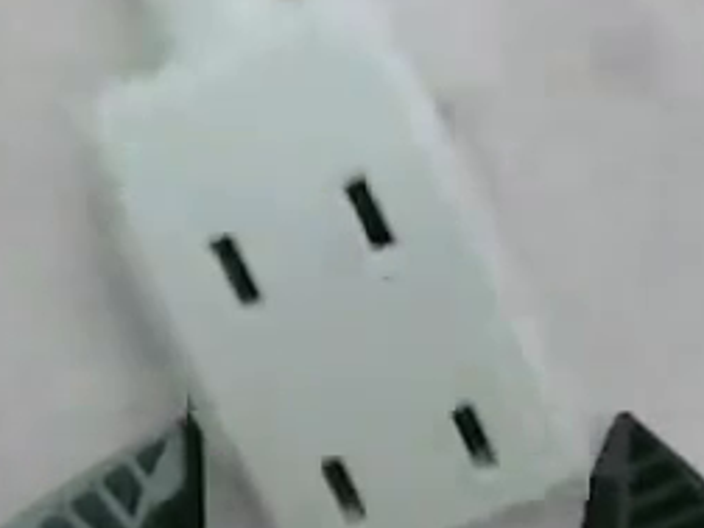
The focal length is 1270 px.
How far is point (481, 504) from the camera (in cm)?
11.7
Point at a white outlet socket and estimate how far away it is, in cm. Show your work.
Position in the image: (317, 272)
Edges: (156, 324), (470, 177)
Size in the image = √((470 − 156)² + (324 − 177)²) = 347 px
Actual size ≈ 3.1 cm
Depth = focal length × actual size / size in the image = 1270 × 3.1 / 347 = 11.3 cm
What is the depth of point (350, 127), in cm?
10.8
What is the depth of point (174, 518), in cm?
11.6
